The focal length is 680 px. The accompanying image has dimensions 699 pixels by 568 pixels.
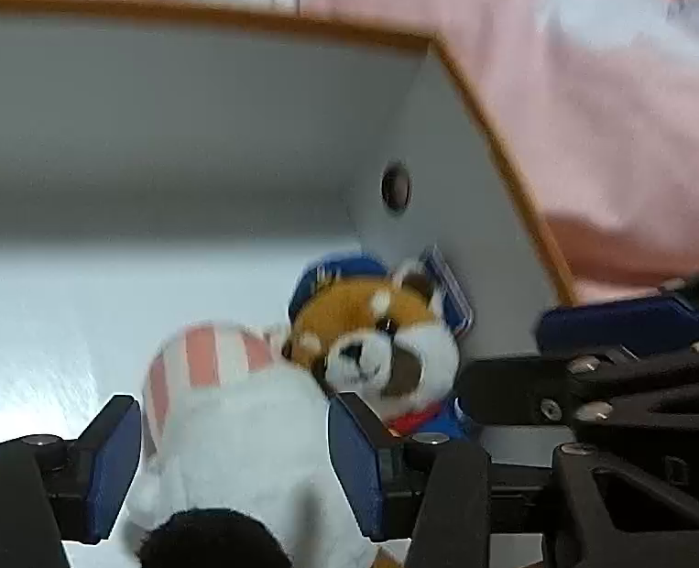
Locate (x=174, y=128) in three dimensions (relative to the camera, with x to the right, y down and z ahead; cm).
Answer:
(-7.5, -6.7, 28.3)

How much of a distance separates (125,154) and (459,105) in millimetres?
146

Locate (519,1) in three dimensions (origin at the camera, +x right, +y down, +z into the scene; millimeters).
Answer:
(86, -134, 305)

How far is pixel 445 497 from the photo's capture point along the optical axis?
9.1 cm

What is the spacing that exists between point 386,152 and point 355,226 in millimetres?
44

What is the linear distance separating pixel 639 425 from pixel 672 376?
0.052 ft

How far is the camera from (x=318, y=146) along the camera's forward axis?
31.8 centimetres

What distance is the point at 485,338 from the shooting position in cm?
26.4

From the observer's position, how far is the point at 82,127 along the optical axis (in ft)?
0.873

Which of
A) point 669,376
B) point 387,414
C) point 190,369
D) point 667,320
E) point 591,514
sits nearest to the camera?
point 591,514

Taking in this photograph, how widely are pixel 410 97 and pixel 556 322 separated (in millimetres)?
139

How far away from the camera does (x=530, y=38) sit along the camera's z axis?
11.70 inches

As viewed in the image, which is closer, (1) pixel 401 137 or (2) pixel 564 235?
(2) pixel 564 235

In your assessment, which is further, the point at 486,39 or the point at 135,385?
the point at 486,39

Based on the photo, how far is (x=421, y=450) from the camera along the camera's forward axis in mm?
112

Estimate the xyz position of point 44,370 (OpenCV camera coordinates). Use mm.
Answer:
(-120, 36, 251)

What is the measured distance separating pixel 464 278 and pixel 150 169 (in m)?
0.149

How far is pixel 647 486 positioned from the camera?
3.50 inches

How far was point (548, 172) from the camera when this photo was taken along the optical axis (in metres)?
0.277

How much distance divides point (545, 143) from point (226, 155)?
14.4 cm

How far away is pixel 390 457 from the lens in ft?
0.378

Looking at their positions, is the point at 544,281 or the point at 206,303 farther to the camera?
the point at 206,303

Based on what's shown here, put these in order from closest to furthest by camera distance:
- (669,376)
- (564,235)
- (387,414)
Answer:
(669,376) < (387,414) < (564,235)
